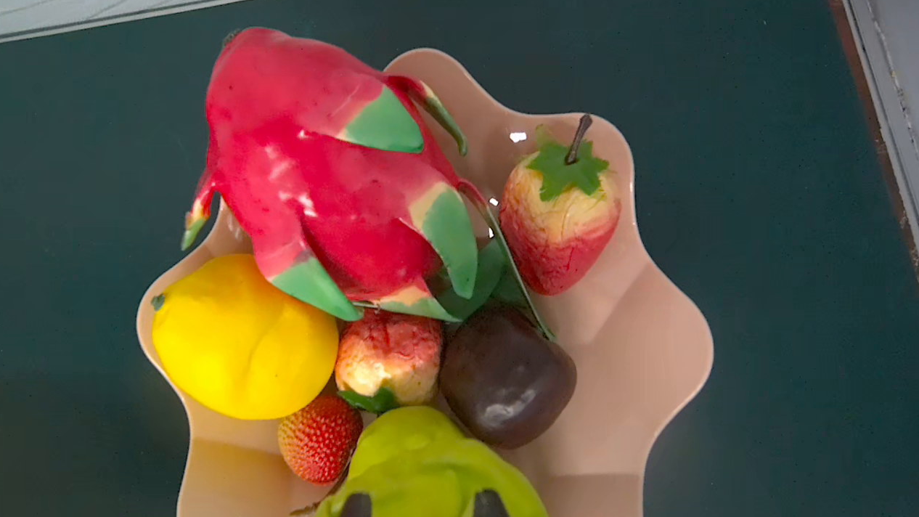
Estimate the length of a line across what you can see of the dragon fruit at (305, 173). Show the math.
Actual span ≈ 10.1 cm
Edges: (208, 149), (468, 215)
Span in the image = √((468 - 208)² + (215 - 149)²) = 268 px
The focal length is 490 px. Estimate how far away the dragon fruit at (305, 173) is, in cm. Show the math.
Distance from the camera = focal length · actual span / span in the image = 490 · 10.1 / 268 = 18.5 cm
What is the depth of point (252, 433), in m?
0.246
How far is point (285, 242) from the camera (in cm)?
17.9
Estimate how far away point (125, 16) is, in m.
0.351
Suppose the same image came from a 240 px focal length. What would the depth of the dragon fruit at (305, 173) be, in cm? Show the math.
Distance from the camera = focal length · actual span / span in the image = 240 · 10.1 / 268 = 9.0 cm
